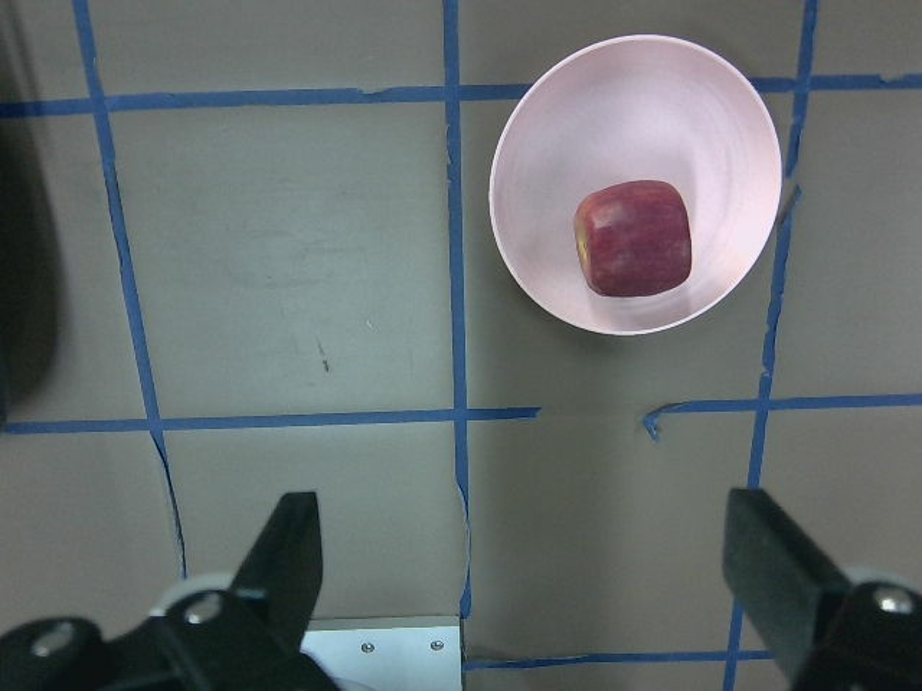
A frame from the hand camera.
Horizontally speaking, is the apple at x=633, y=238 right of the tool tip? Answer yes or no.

Yes.

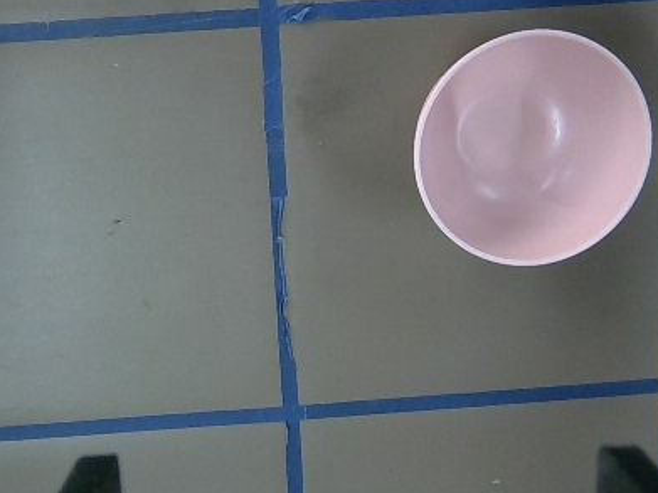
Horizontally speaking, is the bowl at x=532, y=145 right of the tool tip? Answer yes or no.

Yes.

